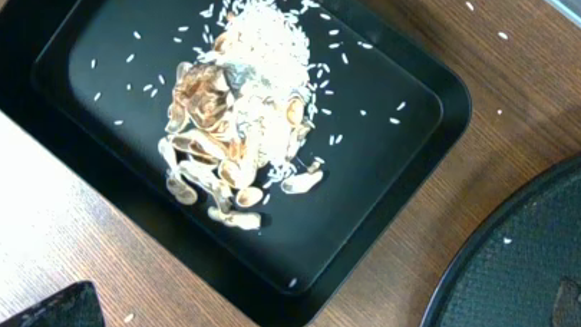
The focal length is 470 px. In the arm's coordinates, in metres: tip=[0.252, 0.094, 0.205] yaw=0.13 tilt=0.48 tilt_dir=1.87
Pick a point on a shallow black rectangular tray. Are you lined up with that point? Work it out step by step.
Shallow black rectangular tray: pixel (89, 3)
Going straight down, the gripper lands at: (358, 196)
Error right in the image: about -0.189 m
Error up in the image: about 0.133 m
Image right, in the arm's axes = (cos(yaw), sin(yaw)) = (cos(0.13), sin(0.13)) = (0.992, 0.130)
Image up, in the arm's axes = (-sin(yaw), cos(yaw)) = (-0.130, 0.992)
Move = error right * image right + error up * image up = -0.189 * (0.992, 0.130) + 0.133 * (-0.130, 0.992) = (-0.205, 0.107) m
Goal = tip + move = (0.252, 0.094) + (-0.205, 0.107) = (0.047, 0.201) m
Length of the move = sqrt((-0.205)^2 + 0.107^2) = 0.231 m
Lined up (within 0.02 m)? 0.231 >= 0.02, so no
